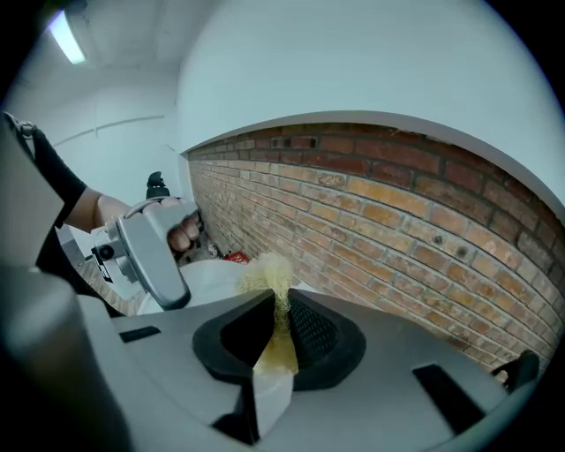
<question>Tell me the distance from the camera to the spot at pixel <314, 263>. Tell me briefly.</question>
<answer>579 millimetres, roughly.</answer>
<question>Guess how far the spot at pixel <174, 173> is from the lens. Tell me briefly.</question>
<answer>The spot at pixel <174, 173> sits about 2004 millimetres away.</answer>
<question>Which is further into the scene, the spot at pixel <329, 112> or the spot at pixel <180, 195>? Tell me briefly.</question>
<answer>The spot at pixel <180, 195> is further.</answer>
